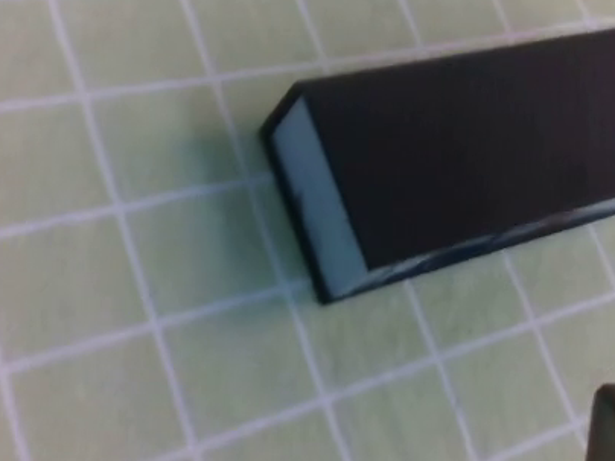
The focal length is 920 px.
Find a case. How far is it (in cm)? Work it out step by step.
Position in the image: (487, 157)
Edge pixels: (457, 55), (515, 243)
Apparent size = sqrt((515 - 457)**2 + (243 - 55)**2) = 197 px
Physical size ~ 7.0 cm
Distance from the camera = focal length * physical size / apparent size = 920 * 7.0 / 197 = 32.7 cm
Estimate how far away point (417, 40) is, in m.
0.375
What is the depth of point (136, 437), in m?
0.284
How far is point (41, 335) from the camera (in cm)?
28.4
